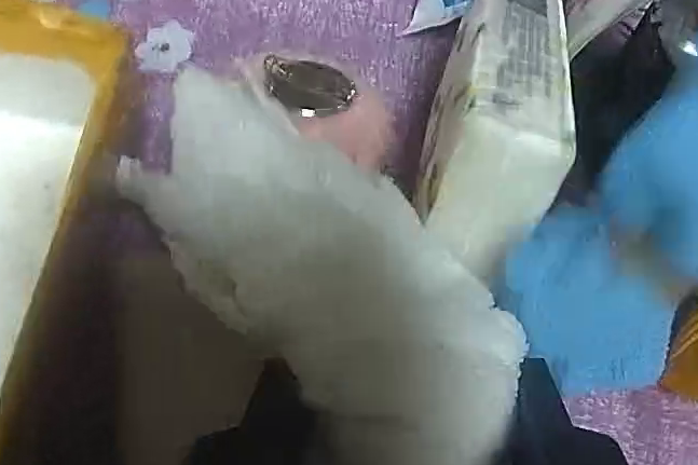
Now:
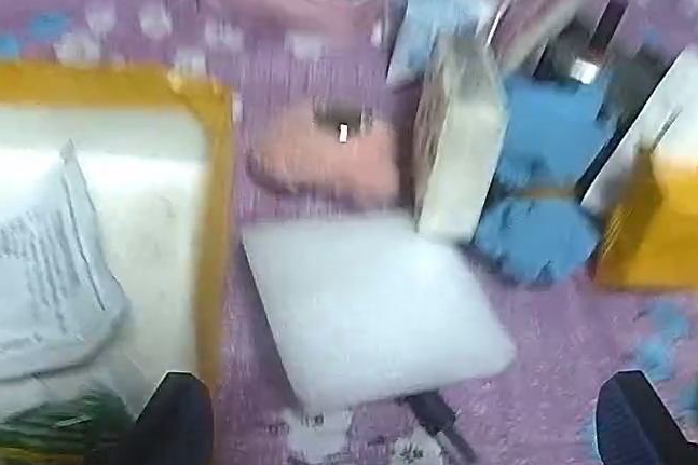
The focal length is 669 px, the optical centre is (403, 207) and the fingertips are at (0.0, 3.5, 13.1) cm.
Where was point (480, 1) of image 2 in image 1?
out of view
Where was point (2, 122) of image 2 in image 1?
out of view
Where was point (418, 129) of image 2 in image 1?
[429, 114]
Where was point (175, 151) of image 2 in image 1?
[68, 112]
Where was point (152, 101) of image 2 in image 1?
[26, 47]
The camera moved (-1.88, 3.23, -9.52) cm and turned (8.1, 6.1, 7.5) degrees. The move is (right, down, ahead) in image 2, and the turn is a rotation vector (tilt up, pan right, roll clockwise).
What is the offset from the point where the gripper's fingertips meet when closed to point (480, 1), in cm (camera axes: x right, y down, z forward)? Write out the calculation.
In image 1: out of view, so can't triangulate
Depth ≈ 30.6 cm
Right of the camera ≈ 3.6 cm
Down from the camera ≈ -9.8 cm
Offset = (right, down, depth) - fingertips = (3.6, -9.8, 30.6) - (0.0, 3.5, 13.1) = (3.6, -13.3, 17.5) cm
Between the fingers? no
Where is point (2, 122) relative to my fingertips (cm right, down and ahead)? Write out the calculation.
In image 1: out of view, so can't triangulate
Depth ≈ 22.8 cm
Right of the camera ≈ -15.8 cm
Down from the camera ≈ -3.4 cm
Offset = (right, down, depth) - fingertips = (-15.8, -3.4, 22.8) - (0.0, 3.5, 13.1) = (-15.8, -6.9, 9.7) cm
Between the fingers? no
